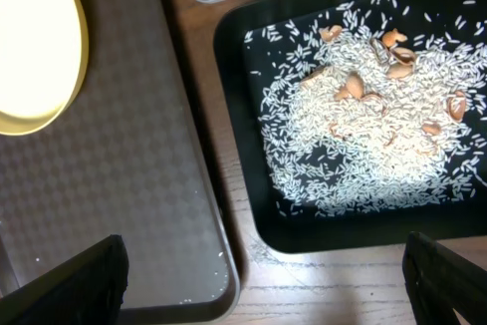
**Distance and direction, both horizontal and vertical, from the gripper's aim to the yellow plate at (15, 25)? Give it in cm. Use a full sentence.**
Before approaching the yellow plate, the arm must first move 24.0 cm left and 4.7 cm up.

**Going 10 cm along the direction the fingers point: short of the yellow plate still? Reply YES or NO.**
YES.

